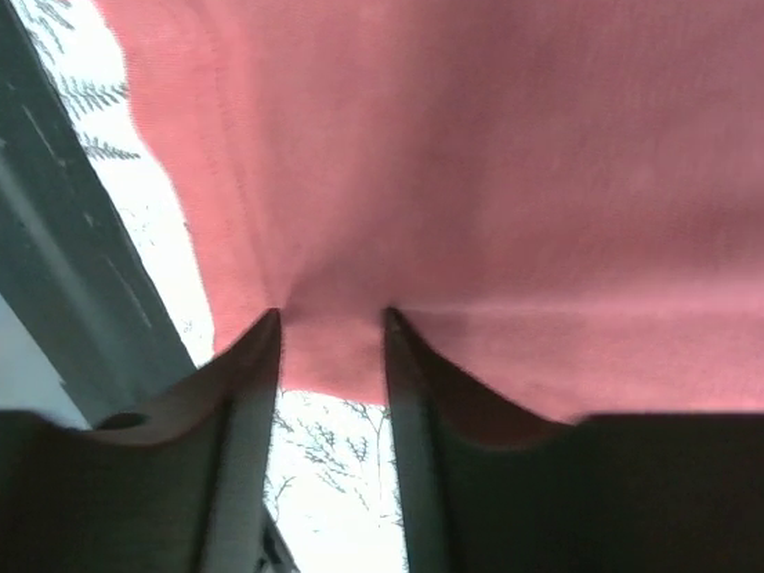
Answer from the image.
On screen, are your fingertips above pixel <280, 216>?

No.

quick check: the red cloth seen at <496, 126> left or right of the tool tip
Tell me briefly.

Confirmed: right.

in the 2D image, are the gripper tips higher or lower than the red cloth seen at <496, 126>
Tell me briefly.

In the 2D image, the gripper tips appear lower than the red cloth seen at <496, 126>.

